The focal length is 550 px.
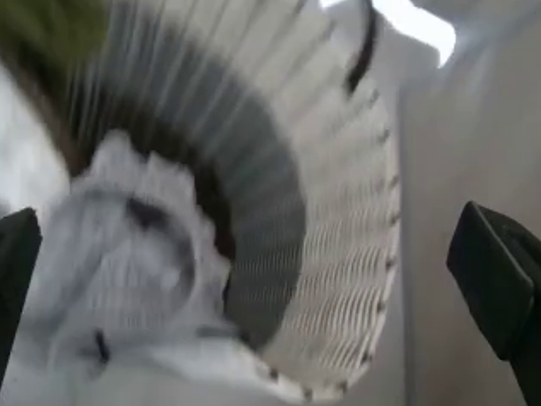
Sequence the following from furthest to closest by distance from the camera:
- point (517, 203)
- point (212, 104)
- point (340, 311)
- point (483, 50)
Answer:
point (483, 50) → point (517, 203) → point (212, 104) → point (340, 311)

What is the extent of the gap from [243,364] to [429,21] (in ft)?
4.130

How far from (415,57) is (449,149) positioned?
387 mm

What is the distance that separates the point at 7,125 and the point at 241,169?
0.368 metres

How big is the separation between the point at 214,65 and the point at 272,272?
0.250 meters

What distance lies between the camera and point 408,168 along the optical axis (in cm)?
126.2

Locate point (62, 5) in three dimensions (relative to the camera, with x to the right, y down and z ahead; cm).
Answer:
(-14.5, -13.7, 37.6)

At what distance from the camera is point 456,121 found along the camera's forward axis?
1.207 m

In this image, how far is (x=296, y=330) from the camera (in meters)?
0.570

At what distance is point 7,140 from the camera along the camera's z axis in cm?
38.5

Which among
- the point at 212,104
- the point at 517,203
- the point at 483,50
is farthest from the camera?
the point at 483,50

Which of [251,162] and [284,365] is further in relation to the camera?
[251,162]

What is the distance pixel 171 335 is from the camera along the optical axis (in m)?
0.379

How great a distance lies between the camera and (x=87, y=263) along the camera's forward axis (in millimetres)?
346

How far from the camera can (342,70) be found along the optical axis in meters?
0.544

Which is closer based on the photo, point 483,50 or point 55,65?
point 55,65

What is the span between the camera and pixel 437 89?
129.0 centimetres

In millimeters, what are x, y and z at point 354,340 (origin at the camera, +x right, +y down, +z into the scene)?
(71, 120, 485)

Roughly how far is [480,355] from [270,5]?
2.317 feet

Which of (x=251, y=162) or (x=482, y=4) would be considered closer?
(x=251, y=162)

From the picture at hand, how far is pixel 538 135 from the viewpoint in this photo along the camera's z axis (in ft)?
3.441

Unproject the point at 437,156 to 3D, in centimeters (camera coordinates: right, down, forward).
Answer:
(34.2, -9.6, 120.9)

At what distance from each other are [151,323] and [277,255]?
0.302m
